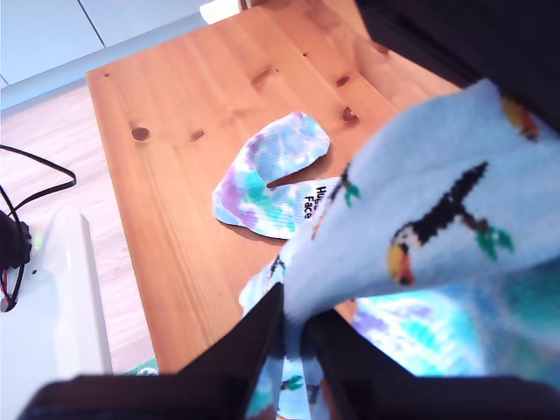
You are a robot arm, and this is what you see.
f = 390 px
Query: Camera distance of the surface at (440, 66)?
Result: 103 mm.
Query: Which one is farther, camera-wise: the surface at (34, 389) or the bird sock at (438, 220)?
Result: The surface at (34, 389) sits farther back.
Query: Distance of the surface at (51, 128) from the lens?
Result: 1714 mm, roughly.
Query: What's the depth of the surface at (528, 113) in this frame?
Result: I'd say 79 mm.
